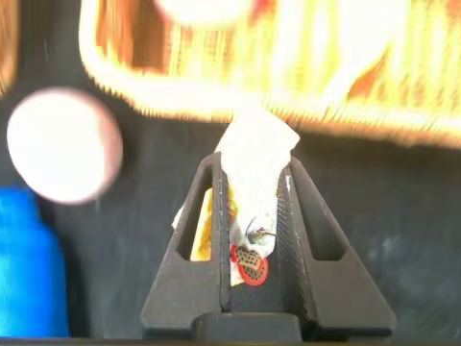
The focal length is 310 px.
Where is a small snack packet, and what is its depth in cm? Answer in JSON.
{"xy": [250, 168], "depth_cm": 11.4}
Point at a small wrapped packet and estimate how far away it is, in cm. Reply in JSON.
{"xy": [250, 192], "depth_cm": 11.6}
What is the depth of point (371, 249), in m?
0.237
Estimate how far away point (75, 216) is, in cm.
23.4
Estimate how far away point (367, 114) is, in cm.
16.6
